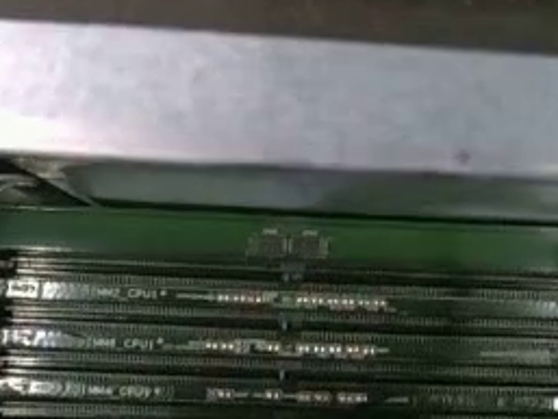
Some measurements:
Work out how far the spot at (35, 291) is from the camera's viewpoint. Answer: 18.9 cm.
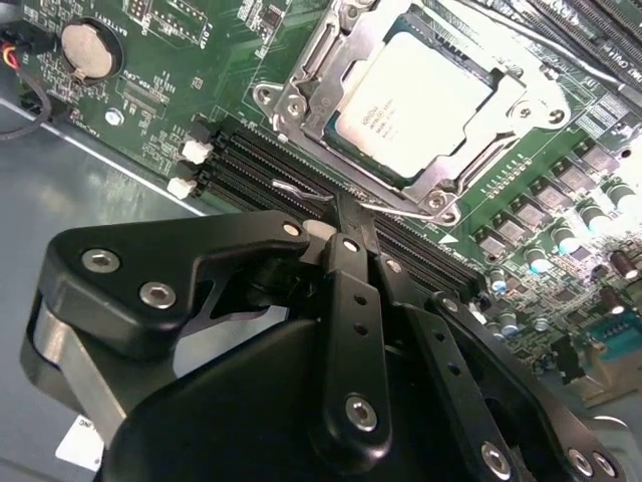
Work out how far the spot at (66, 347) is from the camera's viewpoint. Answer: 7.1 cm.
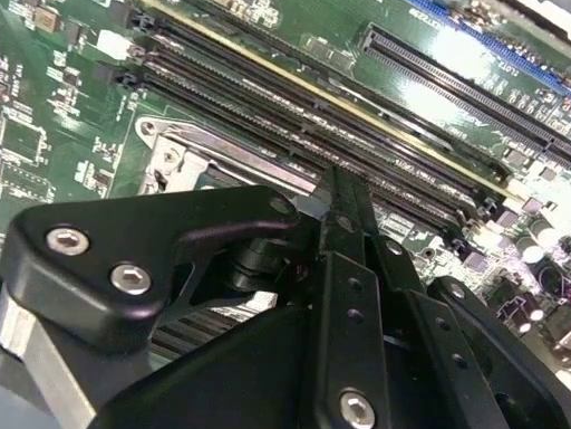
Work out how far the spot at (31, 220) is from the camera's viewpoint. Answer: 7.4 cm.
